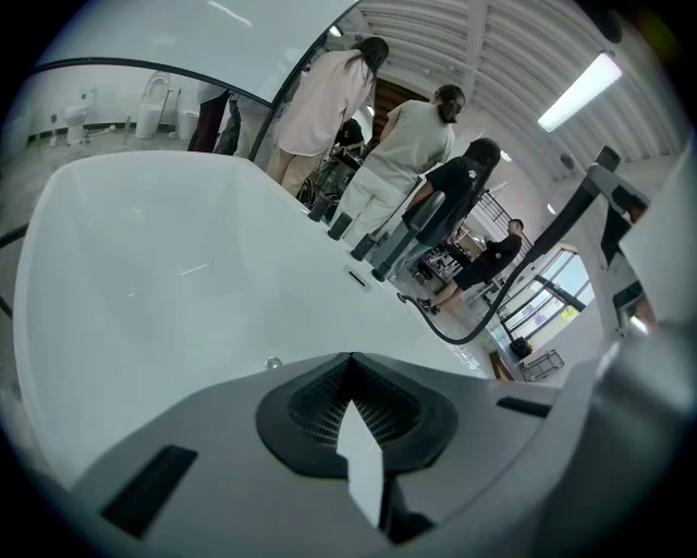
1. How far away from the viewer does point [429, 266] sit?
approx. 2.446 metres
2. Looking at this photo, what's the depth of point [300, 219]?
approx. 0.503 metres
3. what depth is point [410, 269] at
approx. 2.701 metres
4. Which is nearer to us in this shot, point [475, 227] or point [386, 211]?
point [386, 211]
